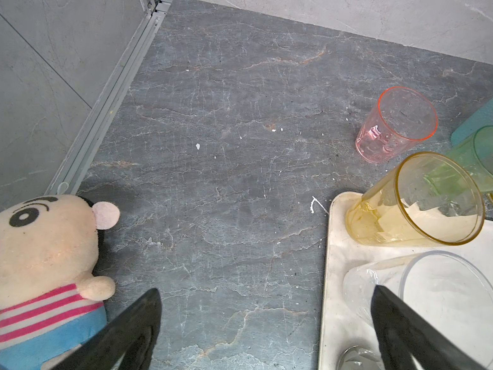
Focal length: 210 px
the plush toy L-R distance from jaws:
left 22.4 cm
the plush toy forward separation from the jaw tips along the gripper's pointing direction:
9.0 cm
